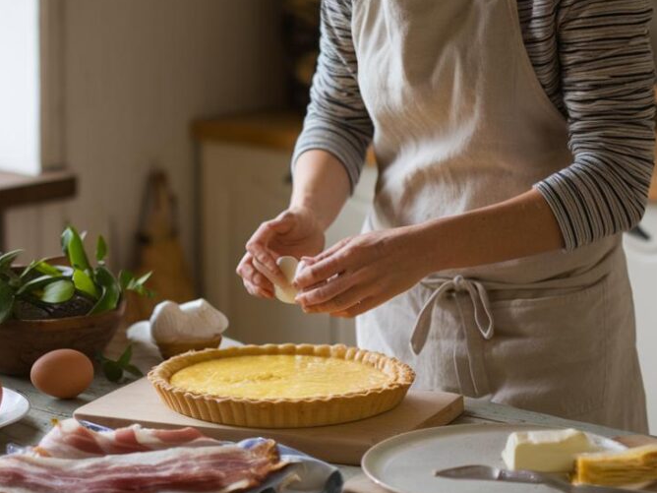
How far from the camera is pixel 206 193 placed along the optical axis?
3144mm

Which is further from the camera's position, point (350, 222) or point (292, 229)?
point (350, 222)

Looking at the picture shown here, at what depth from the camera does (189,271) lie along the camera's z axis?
314cm

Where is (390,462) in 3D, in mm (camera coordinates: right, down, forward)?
(56, 195, 1237)

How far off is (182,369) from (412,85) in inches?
18.8

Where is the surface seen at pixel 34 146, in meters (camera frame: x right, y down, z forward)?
(-0.59, -0.20, 2.77)

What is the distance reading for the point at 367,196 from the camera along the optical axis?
281cm

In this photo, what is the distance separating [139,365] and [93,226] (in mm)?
1331

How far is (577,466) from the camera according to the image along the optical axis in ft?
3.86

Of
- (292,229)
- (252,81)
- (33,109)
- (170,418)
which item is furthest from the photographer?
(252,81)

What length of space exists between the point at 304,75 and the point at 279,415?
186cm

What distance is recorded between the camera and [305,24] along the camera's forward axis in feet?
10.3

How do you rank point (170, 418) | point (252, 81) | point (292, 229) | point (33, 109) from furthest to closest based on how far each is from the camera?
1. point (252, 81)
2. point (33, 109)
3. point (292, 229)
4. point (170, 418)

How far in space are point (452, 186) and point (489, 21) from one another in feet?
0.70

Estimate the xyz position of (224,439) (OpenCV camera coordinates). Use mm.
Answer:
(-101, 188, 1333)

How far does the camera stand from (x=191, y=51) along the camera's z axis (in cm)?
308

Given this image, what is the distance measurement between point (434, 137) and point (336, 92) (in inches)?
7.2

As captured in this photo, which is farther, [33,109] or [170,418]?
[33,109]

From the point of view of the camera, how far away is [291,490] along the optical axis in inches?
47.9

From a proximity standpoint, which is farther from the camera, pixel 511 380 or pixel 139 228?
pixel 139 228

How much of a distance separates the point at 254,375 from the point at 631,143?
1.63 feet

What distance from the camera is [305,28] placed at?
3136 millimetres

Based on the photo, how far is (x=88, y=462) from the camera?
1.23 meters
